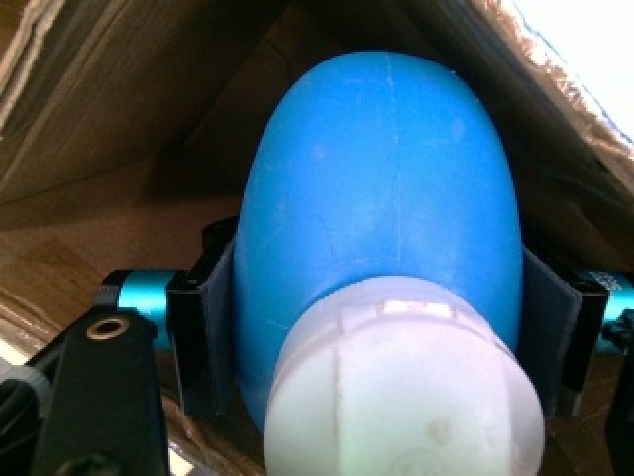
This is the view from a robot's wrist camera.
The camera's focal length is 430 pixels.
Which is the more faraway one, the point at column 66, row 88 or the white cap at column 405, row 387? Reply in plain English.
Between the point at column 66, row 88 and the white cap at column 405, row 387, the one lying at greater depth is the point at column 66, row 88.
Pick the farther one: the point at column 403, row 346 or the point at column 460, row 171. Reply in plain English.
Between the point at column 403, row 346 and the point at column 460, row 171, the more distant from the lens is the point at column 460, row 171.
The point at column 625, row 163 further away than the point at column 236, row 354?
no
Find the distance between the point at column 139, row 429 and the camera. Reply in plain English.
The point at column 139, row 429 appears at a camera distance of 5.3cm.
